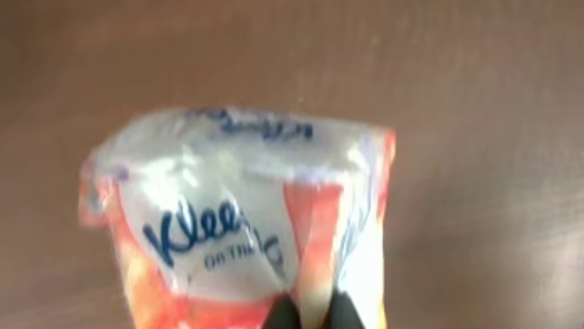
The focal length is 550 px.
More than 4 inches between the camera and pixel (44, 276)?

Yep.

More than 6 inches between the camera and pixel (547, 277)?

Yep.

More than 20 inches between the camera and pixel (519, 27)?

Nope.

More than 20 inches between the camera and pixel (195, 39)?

Nope.

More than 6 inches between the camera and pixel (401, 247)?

Yep.

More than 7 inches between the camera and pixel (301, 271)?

Nope.

